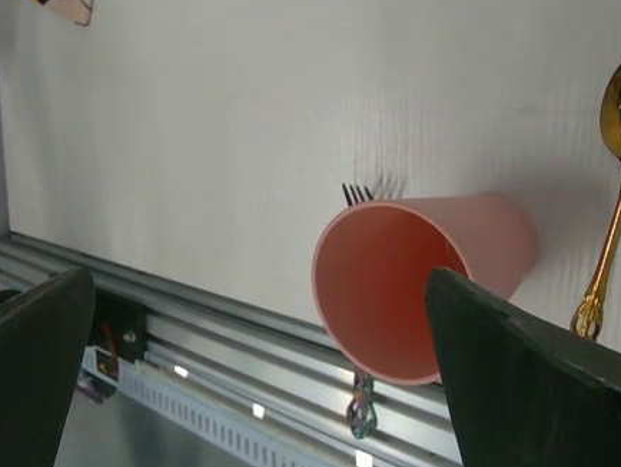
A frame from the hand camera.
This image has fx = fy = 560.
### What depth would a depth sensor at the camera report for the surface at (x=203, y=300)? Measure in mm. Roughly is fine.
545 mm

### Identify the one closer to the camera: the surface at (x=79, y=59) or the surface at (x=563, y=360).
the surface at (x=563, y=360)

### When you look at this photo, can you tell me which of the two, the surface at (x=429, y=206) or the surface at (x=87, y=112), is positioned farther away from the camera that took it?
the surface at (x=87, y=112)

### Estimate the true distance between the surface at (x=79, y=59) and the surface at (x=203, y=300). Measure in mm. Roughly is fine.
312 mm

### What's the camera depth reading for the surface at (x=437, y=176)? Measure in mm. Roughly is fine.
374 mm

